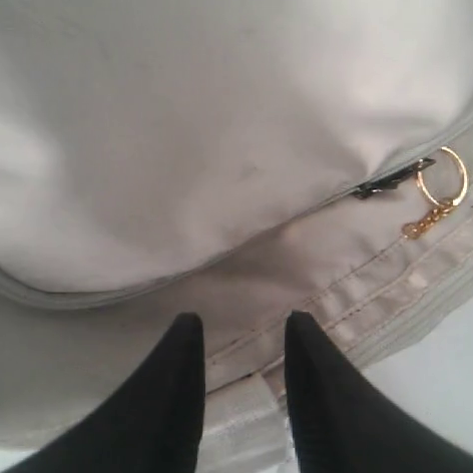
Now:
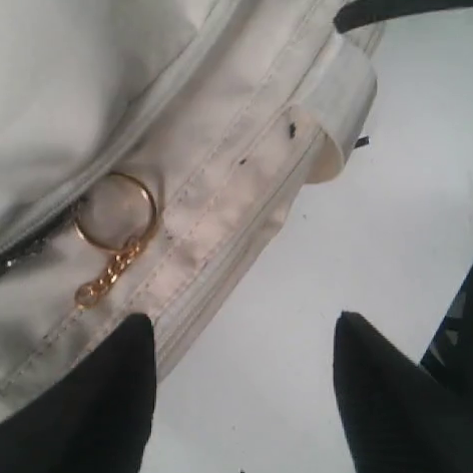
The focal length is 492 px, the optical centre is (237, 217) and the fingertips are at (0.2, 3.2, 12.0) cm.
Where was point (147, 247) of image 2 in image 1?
[457, 208]
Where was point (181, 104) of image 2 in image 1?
out of view
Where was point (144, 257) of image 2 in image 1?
[454, 215]
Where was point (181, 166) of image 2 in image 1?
out of view
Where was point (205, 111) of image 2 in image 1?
out of view
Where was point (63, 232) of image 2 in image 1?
[407, 180]
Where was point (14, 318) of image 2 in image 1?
[365, 232]
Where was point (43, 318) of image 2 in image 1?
[382, 238]
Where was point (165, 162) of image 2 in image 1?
out of view
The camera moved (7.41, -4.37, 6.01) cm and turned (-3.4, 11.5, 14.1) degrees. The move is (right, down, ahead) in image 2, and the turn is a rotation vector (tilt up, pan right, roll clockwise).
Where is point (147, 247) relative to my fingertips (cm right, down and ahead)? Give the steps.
Match in image 1: (457, 208)
Lens distortion: small
With the camera's turn undone = (457, 208) rotated by (3.4, -11.5, -14.1) degrees = (337, 142)
Disparity in x = 337 − 147 = 190 px
Pixels from centre = 337 − 237 = 100 px
Depth = (focal length × move right − pixels from centre × move ahead) ÷ disparity = (492 × 7.41 − 100 × 6.01) ÷ 190 = (3645.72 − 601) ÷ 190 = 3044.72 ÷ 190 = 16.0 cm
Right of the camera = (x − centre x) × depth ÷ focal length = (147 − 237) × 16.0 ÷ 492 = -2.9 cm
Down from the camera = (y − centre y) × depth ÷ focal length = (247 − 217) × 16.0 ÷ 492 = 1.0 cm
From the fingertips = (right, down, depth) − fingertips = (-2.9, 1.0, 16.0) − (0.2, 3.2, 12.0) = (-3.1, -2.2, 4.0) cm
Would the fingertips close on that exact spot? no
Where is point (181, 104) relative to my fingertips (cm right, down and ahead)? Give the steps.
Match in image 1: out of view, so can't triangulate
Depth by eye ≈ 18.6 cm
Right of the camera = (x − centre x) × depth ÷ focal length = (181 − 237) × 18.6 ÷ 492 = -2.1 cm
Down from the camera = (y − centre y) × depth ÷ focal length = (104 − 217) × 18.6 ÷ 492 = -4.3 cm
From the fingertips = (right, down, depth) − fingertips = (-2.1, -4.3, 18.6) − (0.2, 3.2, 12.0) = (-2.3, -7.5, 6.6) cm
Would the fingertips close on that exact spot? no
